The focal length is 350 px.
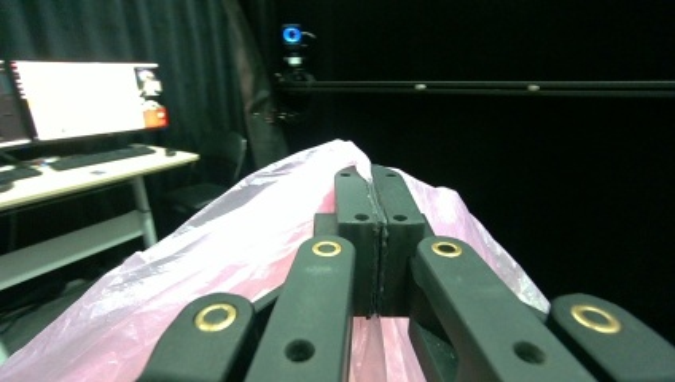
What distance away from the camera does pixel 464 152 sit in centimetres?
116.5

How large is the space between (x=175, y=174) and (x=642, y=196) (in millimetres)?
2350

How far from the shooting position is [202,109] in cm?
242.9

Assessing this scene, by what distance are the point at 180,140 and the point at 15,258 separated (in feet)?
3.591

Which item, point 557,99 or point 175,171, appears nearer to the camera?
point 557,99

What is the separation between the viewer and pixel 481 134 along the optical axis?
111.4cm

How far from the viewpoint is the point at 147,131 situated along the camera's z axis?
2.100 m

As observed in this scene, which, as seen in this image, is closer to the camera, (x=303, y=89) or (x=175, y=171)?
(x=303, y=89)

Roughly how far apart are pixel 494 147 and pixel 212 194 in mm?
1593

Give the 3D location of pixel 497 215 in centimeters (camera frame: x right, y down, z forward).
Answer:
(53.9, 8.2, 116.0)

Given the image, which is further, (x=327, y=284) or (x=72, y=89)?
(x=72, y=89)

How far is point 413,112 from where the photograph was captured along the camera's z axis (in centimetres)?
122.7

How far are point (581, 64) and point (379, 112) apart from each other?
63.1 centimetres

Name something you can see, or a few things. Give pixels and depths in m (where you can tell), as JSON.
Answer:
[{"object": "monitor", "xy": [80, 99], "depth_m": 1.661}, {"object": "pink bag", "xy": [239, 261]}]

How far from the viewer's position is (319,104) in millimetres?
1459

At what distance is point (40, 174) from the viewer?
4.657 ft

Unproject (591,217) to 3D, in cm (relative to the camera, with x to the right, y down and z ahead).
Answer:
(74.6, 7.6, 100.6)

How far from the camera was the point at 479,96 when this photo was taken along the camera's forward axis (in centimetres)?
108.5
